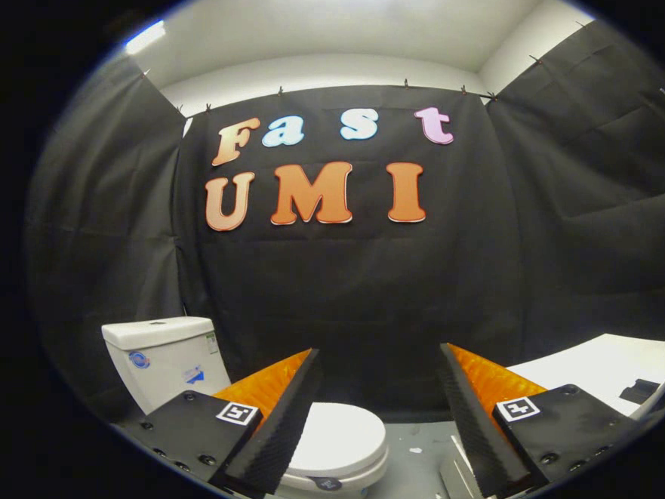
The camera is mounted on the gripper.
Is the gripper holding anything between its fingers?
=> No, the gripper is open and isn't holding anything.
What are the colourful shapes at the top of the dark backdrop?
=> They are large letters that spell "Fast UMI".
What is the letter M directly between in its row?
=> It is between the letter U on its left and the letter I on its right.
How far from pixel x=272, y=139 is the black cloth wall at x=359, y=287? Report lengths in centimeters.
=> About 106 centimetres.
